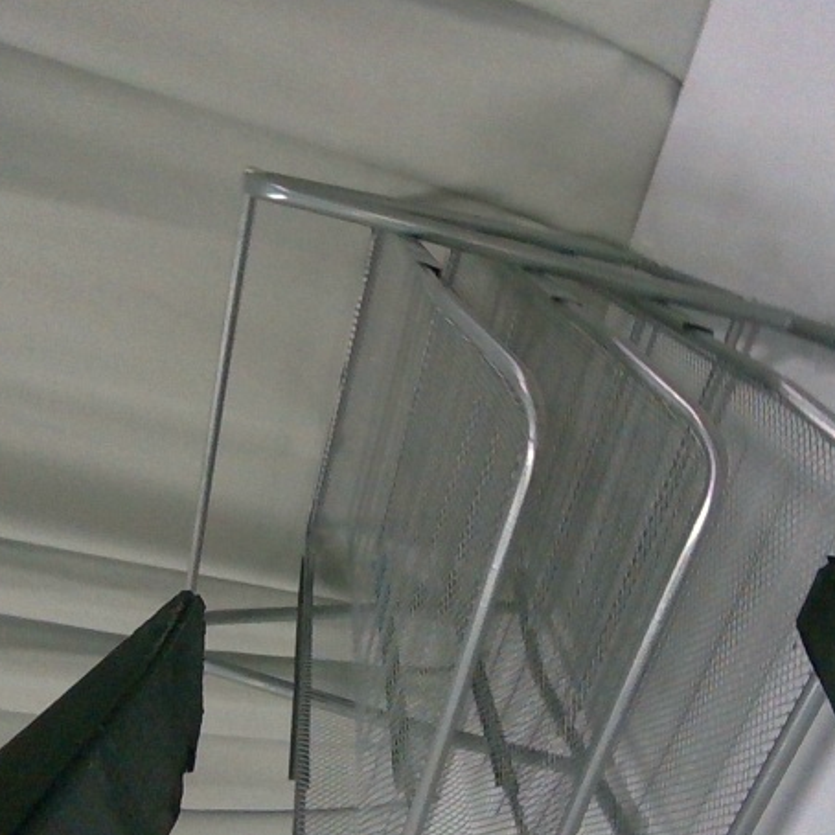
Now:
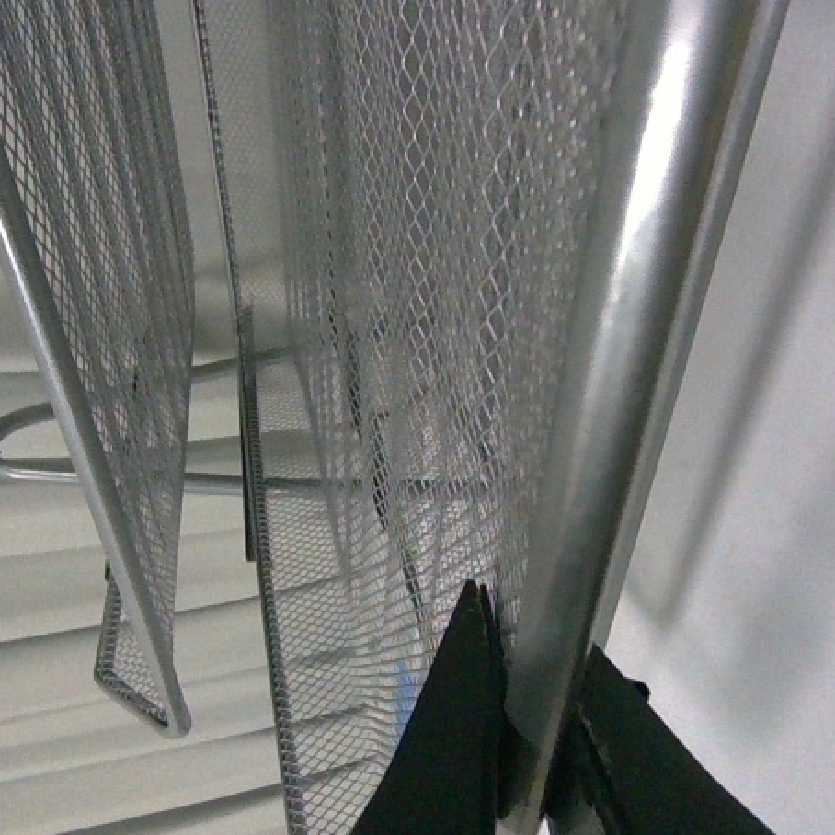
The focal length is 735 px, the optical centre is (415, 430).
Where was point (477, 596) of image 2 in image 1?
on the gripper
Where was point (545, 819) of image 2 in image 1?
on the gripper
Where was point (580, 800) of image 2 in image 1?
on the gripper
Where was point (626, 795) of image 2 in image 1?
on the gripper
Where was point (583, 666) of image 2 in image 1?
on the gripper
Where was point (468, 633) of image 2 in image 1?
on the gripper
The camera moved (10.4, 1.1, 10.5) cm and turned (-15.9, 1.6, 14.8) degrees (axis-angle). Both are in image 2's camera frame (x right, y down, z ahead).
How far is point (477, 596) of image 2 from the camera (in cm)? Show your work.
Same point in image 1: it moves with the camera, so can't triangulate
Depth ≈ 9.0 cm
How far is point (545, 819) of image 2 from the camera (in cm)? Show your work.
Same point in image 1: it moves with the camera, so can't triangulate
Depth ≈ 7.0 cm
